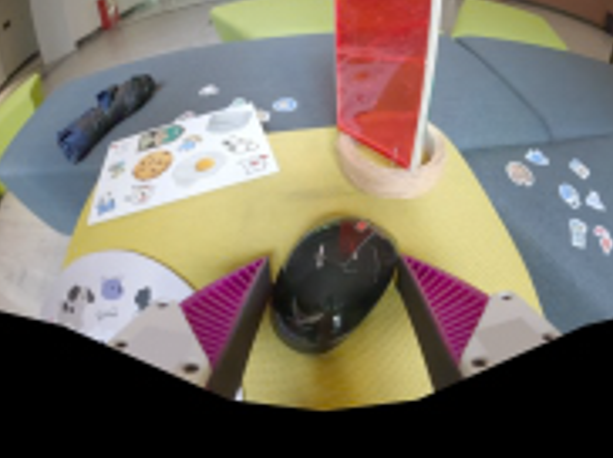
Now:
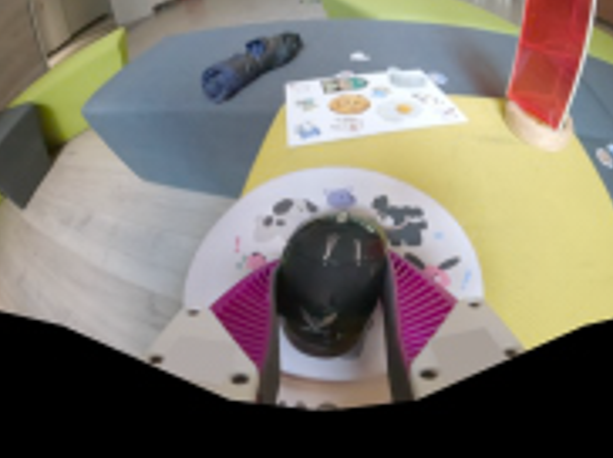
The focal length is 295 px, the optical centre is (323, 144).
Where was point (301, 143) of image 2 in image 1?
[96, 220]
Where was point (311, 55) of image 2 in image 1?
[165, 96]
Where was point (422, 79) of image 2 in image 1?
[249, 115]
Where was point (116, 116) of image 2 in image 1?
[16, 178]
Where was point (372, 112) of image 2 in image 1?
[168, 174]
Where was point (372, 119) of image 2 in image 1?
[165, 184]
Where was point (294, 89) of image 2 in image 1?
[115, 150]
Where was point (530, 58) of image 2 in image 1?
[353, 73]
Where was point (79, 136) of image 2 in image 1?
[11, 189]
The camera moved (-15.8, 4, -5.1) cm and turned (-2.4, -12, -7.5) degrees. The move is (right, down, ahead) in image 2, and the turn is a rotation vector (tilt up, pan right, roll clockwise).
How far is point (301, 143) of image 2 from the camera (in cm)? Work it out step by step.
Match in image 1: (96, 220)
Lens distortion: too large to triangulate
Depth ≈ 31.7 cm
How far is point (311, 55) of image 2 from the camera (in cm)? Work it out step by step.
Match in image 1: (165, 96)
Lens distortion: too large to triangulate
Depth ≈ 60.7 cm
